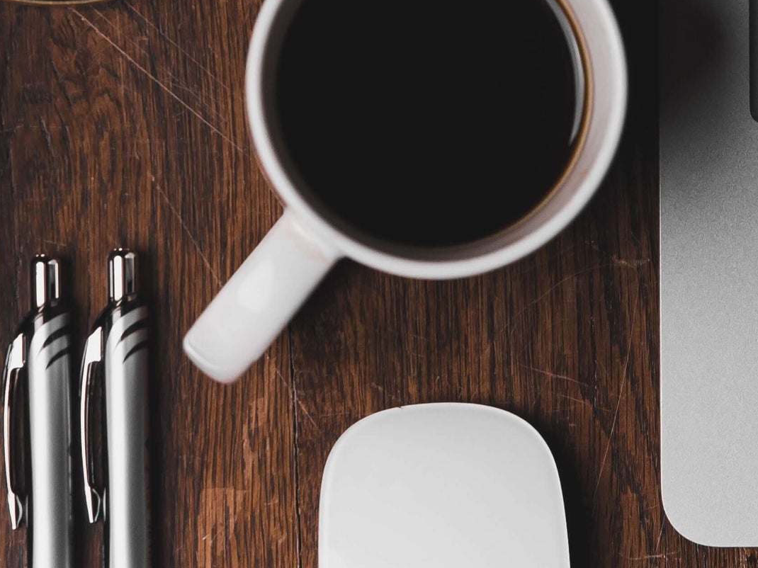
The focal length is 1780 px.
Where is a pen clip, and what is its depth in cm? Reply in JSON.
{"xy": [13, 429], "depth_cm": 41.3}
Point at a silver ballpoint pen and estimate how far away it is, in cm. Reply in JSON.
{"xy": [122, 562], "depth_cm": 40.9}
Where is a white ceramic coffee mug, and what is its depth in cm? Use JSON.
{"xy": [324, 236], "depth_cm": 36.1}
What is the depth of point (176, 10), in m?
0.420
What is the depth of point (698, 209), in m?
0.408
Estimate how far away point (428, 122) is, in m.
0.391
